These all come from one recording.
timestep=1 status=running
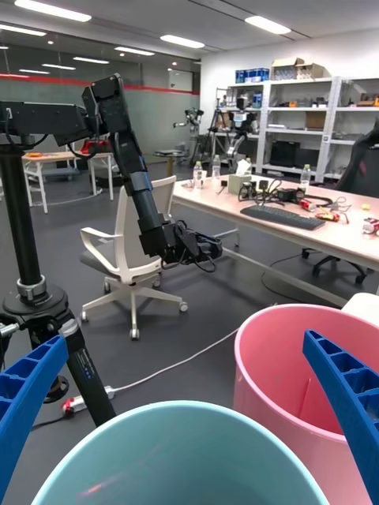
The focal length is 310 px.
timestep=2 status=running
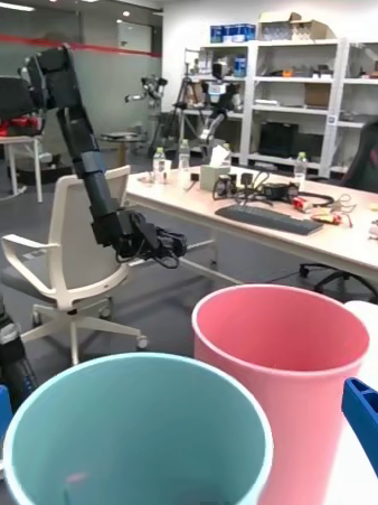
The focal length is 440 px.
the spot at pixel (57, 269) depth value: 178.6 cm
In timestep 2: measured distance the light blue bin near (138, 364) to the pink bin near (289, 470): 16.3 cm
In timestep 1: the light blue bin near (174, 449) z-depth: 22.7 cm
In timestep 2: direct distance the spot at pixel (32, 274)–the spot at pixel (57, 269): 19.0 cm
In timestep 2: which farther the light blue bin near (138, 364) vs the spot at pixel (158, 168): the spot at pixel (158, 168)
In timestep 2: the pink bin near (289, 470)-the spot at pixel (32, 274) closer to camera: the pink bin near (289, 470)
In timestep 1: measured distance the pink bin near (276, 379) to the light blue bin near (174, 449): 17.9 cm
